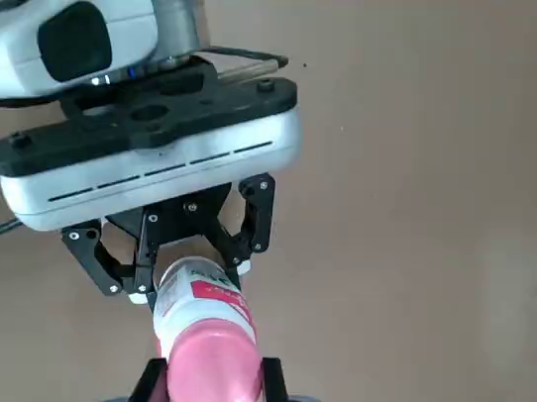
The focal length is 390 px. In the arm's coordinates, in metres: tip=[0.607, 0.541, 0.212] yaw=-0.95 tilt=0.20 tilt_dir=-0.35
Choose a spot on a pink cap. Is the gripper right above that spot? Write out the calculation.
Pink cap: pixel (209, 370)
Spot straight below the gripper: (217, 373)
Error right in the image ≈ -0.005 m
Error up in the image ≈ 0.006 m
Image right, in the arm's axes = (cos(yaw), sin(yaw)) = (cos(-0.95), sin(-0.95)) = (0.582, -0.813)
Image up, in the arm's axes = (-sin(yaw), cos(yaw)) = (0.813, 0.582)
Move = error right × image right + error up × image up = -0.005 × (0.582, -0.813) + 0.006 × (0.813, 0.582) = (0.002, 0.008) m
Goal = tip + move = (0.607, 0.541) + (0.002, 0.008) = (0.609, 0.549) m
Length of the move = √(0.002² + 0.008²) = 0.008 m
Lined up (within 0.02 m)? 0.008 < 0.02, so yes
